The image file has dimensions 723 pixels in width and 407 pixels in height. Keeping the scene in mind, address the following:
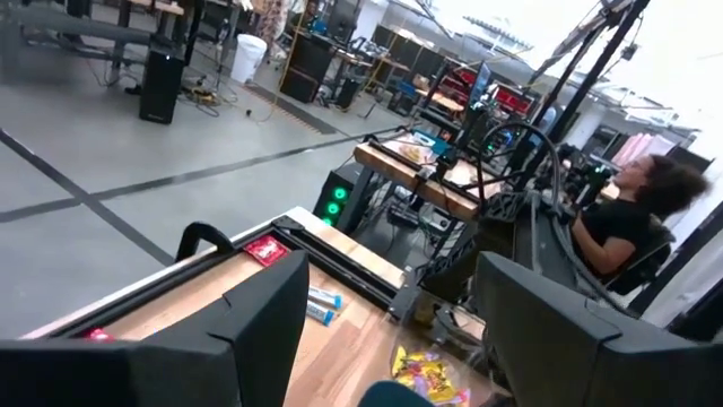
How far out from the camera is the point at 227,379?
2.17 inches

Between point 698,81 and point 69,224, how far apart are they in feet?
20.004

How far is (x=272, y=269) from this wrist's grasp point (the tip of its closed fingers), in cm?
3.8

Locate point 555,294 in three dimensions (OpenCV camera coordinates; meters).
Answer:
(0.040, 0.018, 0.077)

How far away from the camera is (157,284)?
56.4cm

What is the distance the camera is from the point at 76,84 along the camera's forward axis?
3.175 meters

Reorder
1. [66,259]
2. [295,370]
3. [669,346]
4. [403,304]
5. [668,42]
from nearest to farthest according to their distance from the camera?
[669,346] → [295,370] → [403,304] → [66,259] → [668,42]

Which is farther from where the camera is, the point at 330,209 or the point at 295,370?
the point at 330,209

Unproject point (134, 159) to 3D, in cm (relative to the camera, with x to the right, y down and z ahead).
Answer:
(-161.5, -33.1, 256.3)

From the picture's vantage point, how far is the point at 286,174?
340.7 cm

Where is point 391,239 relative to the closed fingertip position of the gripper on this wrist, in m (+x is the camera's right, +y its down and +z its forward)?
(0.204, 0.230, 2.728)

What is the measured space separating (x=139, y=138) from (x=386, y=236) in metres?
2.082

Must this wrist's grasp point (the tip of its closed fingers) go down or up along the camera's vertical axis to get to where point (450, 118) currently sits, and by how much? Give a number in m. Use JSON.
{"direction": "up", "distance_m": 0.794}

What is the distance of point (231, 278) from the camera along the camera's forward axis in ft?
2.158

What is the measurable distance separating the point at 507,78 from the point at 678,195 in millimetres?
3884

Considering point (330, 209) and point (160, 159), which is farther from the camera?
point (160, 159)

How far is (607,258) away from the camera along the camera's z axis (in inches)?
68.98

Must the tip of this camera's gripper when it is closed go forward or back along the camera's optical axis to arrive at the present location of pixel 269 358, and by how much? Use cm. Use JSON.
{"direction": "back", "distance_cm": 3.7}

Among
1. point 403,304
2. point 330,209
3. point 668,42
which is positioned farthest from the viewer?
point 668,42

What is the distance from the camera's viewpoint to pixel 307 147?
431.2 cm

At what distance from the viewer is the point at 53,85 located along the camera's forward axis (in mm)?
2988

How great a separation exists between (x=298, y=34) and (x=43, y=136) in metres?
3.872

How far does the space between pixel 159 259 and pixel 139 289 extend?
1.483 meters

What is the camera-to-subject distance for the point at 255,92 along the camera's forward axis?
5389 mm

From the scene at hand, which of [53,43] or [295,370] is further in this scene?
[53,43]

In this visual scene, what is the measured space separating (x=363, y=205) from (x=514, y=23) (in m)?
4.241

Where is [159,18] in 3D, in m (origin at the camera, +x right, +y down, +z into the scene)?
(-1.915, -1.767, 3.400)
